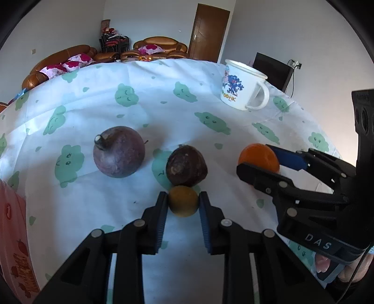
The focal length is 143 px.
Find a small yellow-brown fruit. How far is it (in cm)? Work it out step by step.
Location: (183, 201)
Endpoints: (183, 185), (183, 217)
Size in the image = 217 - 185 = 32 px
Actual size ~ 2.6 cm
Distance from the camera = focal length * actual size / size in the image = 143 * 2.6 / 32 = 11.6 cm
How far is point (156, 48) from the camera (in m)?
2.44
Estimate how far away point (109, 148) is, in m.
0.10
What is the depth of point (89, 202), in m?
0.11
